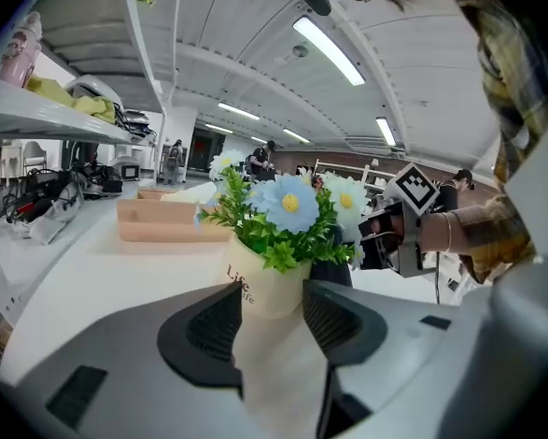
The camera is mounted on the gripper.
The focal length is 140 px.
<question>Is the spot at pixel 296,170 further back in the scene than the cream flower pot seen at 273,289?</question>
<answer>yes</answer>
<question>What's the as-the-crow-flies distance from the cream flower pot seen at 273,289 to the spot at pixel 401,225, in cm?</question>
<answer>20.1 cm</answer>
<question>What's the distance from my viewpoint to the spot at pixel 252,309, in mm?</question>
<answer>158 mm</answer>
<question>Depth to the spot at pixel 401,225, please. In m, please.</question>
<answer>0.166 m</answer>
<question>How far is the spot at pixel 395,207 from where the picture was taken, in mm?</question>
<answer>167 mm</answer>
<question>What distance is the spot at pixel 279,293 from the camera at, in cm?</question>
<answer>15.1 cm</answer>
